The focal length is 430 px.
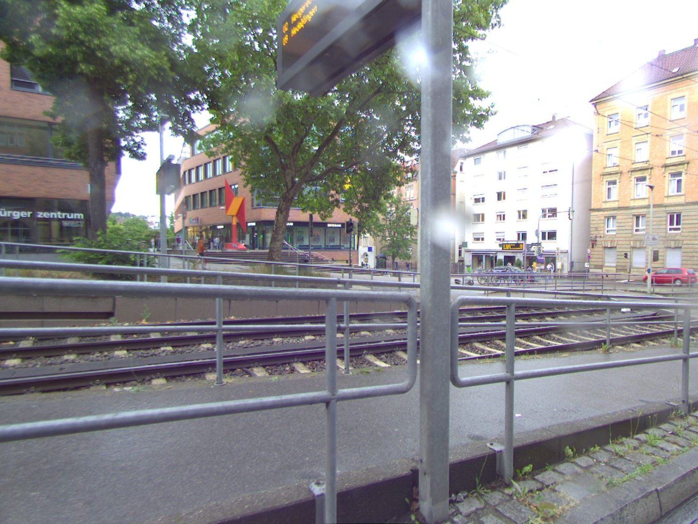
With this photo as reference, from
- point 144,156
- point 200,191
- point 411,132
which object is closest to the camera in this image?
point 411,132

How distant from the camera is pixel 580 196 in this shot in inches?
2070

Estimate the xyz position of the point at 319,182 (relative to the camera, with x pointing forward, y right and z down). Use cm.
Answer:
(2549, -167, -450)

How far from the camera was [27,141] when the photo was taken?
2701 cm

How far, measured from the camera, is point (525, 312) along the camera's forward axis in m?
12.3

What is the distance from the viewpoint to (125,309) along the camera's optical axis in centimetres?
958

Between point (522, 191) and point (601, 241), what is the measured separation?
12.9m

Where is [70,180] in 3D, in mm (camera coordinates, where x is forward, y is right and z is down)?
(23509, -14542, -4057)

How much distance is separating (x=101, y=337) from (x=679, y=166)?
50.2 metres

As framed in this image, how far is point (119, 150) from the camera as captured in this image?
58.1ft

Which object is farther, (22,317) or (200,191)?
(200,191)

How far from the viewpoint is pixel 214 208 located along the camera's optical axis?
50.2 meters

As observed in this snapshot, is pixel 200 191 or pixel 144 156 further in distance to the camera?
pixel 200 191

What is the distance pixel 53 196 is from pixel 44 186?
1.82 feet

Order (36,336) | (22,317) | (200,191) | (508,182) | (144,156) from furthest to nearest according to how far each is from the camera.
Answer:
(508,182), (200,191), (144,156), (22,317), (36,336)

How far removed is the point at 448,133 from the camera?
2096 mm

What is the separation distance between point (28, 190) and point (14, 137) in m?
5.66

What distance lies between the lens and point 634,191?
4457 cm

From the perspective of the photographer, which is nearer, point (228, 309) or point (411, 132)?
point (411, 132)

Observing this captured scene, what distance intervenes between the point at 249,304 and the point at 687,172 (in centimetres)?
4665

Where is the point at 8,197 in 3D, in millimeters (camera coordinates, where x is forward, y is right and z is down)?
(22696, -17019, -3104)

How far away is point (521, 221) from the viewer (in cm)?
5674

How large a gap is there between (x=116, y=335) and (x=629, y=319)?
13.2m
